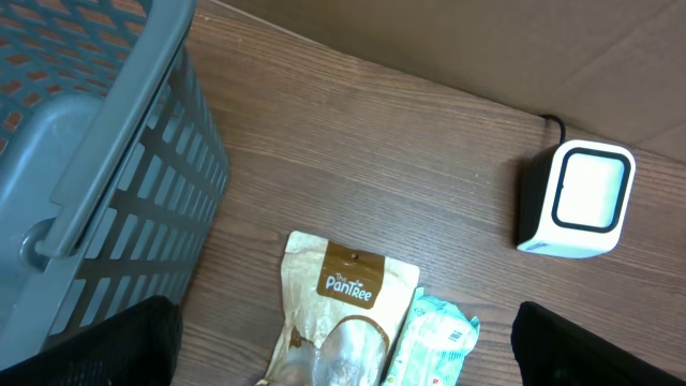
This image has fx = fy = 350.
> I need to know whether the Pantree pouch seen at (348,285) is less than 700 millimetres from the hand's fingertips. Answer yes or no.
Yes
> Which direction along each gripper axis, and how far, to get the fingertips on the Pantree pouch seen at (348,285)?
Right: 5 millimetres, down: 177 millimetres and forward: 217 millimetres
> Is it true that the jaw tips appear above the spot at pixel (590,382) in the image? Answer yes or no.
Yes
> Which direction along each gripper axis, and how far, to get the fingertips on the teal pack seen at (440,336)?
Right: 103 millimetres, down: 229 millimetres and forward: 197 millimetres
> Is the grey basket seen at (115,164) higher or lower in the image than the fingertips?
Higher
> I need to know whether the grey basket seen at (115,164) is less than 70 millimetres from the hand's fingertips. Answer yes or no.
No
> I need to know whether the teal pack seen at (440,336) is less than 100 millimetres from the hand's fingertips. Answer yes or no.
No
